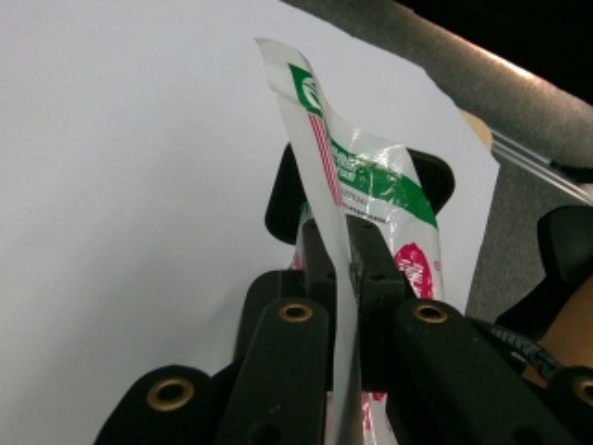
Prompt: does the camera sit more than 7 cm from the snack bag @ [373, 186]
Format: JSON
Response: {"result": true}

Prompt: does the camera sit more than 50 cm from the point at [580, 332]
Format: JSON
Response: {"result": false}

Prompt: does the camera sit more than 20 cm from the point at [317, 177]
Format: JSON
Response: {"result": false}

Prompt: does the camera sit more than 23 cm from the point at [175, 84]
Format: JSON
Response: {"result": true}

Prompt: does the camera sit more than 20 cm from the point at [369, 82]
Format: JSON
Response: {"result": true}

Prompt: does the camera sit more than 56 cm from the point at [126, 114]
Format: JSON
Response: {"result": false}

